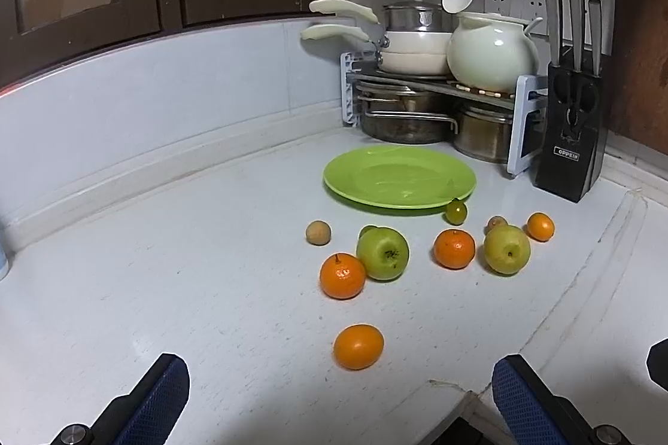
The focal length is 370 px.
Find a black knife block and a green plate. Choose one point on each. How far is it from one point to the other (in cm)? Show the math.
Black knife block: at (576, 133), depth ~ 44.2 cm
Green plate: at (382, 176), depth ~ 55.0 cm
Difference in the image plane ~ 28.8 cm
Depth difference = 55.0 - 44.2 = 10.8 cm
Straight-line distance = sqrt(difference in the image plane**2 + depth difference**2) = sqrt(28.8**2 + 10.8**2) = 30.8 cm
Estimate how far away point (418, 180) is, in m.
0.532
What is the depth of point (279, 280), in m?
0.362
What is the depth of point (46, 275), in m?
0.381
